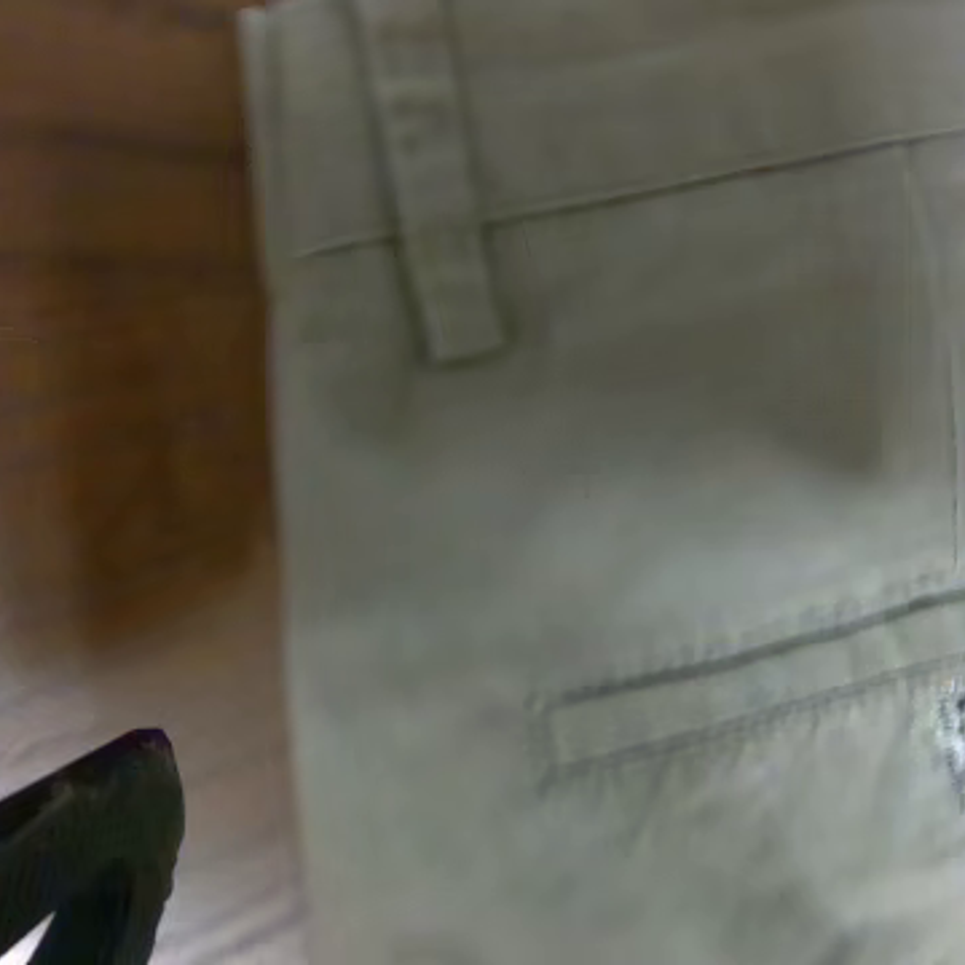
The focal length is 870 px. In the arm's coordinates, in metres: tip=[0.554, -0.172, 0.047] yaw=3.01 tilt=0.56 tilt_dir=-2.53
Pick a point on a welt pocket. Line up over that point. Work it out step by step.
Welt pocket: at (583, 733)
Where the gripper would land: (474, 681)
Gap right in the picture ≈ 0.016 m
Gap up in the picture ≈ -0.009 m
Picture right, in the arm's axes = (cos(yaw), sin(yaw)) = (cos(3.01), sin(3.01)) = (-0.991, 0.131)
Picture up, in the arm's axes = (-sin(yaw), cos(yaw)) = (-0.131, -0.991)
Move = gap right · picture right + gap up · picture up = 0.016 · (-0.991, 0.131) + (-0.009) · (-0.131, -0.991) = (-0.015, 0.011) m
Goal = tip + move = (0.554, -0.172) + (-0.015, 0.011) = (0.539, -0.161) m
Length of the move = √((-0.015)² + 0.011²) = 0.019 m
Lined up already (within 0.02 m)? 0.019 < 0.02, so yes
